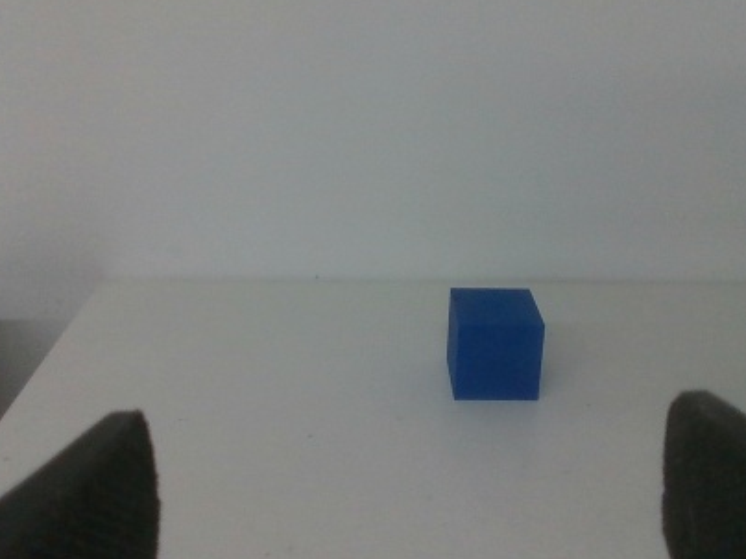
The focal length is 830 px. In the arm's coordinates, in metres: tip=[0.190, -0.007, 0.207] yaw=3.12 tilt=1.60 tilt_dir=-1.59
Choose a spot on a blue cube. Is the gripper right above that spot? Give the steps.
Blue cube: pixel (495, 345)
Going straight down, the gripper lands: below the image
Offset right in the image ≈ 0.059 m
Offset up in the image ≈ 0.334 m
Image right, in the arm's axes = (cos(yaw), sin(yaw)) = (cos(3.12), sin(3.12)) = (-1.000, 0.022)
Image up, in the arm's axes = (-sin(yaw), cos(yaw)) = (-0.022, -1.000)
Move = offset right * image right + offset up * image up = 0.059 * (-1.000, 0.022) + 0.334 * (-0.022, -1.000) = (-0.066, -0.333) m
Goal = tip + move = (0.190, -0.007) + (-0.066, -0.333) = (0.124, -0.340) m
Length of the move = sqrt((-0.066)^2 + (-0.333)^2) = 0.339 m
Lined up (within 0.02 m)? 0.339 >= 0.02, so no
